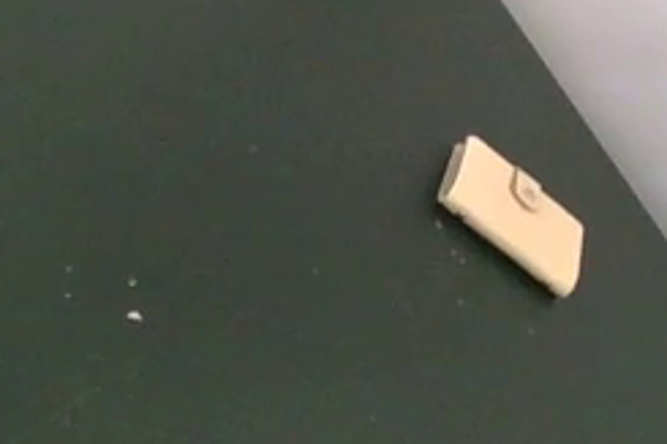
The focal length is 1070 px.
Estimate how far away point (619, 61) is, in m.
0.939
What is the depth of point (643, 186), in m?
0.923
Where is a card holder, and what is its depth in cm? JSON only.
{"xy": [510, 213], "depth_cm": 69.6}
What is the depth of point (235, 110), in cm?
62.3
